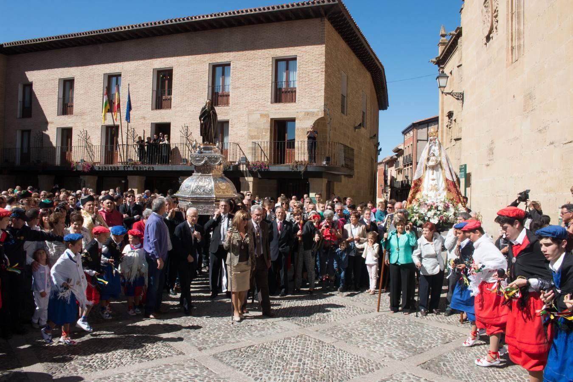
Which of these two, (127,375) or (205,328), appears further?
(205,328)

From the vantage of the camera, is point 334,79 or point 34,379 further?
point 334,79

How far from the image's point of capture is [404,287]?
715 cm

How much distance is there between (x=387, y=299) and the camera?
8000mm

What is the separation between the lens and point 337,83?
68.5 feet

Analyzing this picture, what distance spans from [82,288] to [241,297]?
2225 mm

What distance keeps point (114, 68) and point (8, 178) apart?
32.6ft

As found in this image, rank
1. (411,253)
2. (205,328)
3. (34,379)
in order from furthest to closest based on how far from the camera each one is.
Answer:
(411,253)
(205,328)
(34,379)

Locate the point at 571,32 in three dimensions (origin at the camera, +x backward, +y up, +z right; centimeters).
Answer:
(-794, 293, 528)

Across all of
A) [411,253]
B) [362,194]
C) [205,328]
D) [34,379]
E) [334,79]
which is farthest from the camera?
[362,194]

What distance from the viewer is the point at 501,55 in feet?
38.3

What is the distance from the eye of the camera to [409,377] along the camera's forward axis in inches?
177

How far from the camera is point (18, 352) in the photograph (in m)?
5.00

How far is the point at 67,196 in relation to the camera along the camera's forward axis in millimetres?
11750

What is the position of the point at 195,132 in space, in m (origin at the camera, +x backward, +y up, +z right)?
(-21.30, 2.90, -4.50)

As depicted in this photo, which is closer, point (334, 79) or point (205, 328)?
point (205, 328)

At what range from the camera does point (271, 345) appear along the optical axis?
538 centimetres

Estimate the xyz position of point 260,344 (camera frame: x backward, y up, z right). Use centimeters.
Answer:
(-540, -193, -33)

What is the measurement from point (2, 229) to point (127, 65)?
758 inches

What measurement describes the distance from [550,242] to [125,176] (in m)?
22.6

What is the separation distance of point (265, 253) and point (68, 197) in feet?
23.6

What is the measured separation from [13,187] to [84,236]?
2336 centimetres

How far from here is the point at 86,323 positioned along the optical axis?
18.8ft
